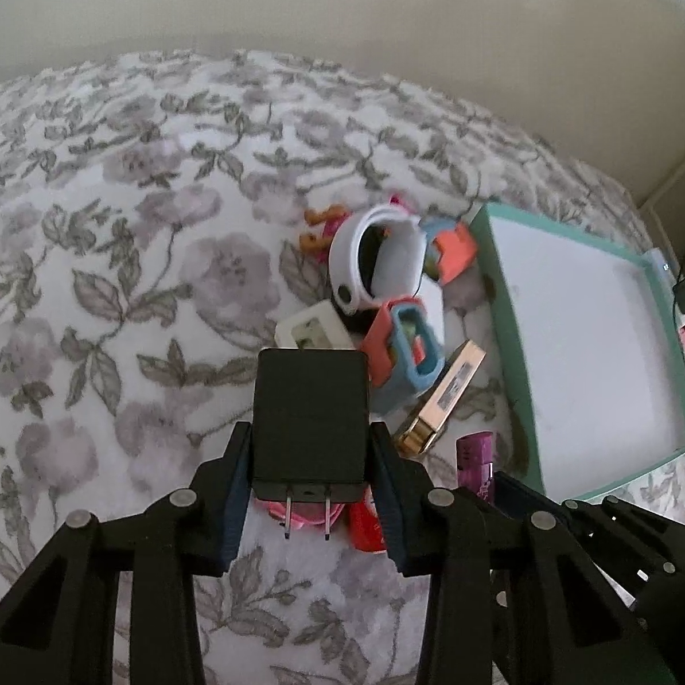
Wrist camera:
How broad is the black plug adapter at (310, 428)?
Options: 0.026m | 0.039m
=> 0.039m
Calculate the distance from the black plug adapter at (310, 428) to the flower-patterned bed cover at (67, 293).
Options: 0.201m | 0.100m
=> 0.201m
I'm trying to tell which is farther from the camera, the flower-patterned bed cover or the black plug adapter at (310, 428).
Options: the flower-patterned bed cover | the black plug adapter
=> the flower-patterned bed cover
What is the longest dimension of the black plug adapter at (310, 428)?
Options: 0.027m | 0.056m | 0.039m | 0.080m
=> 0.056m
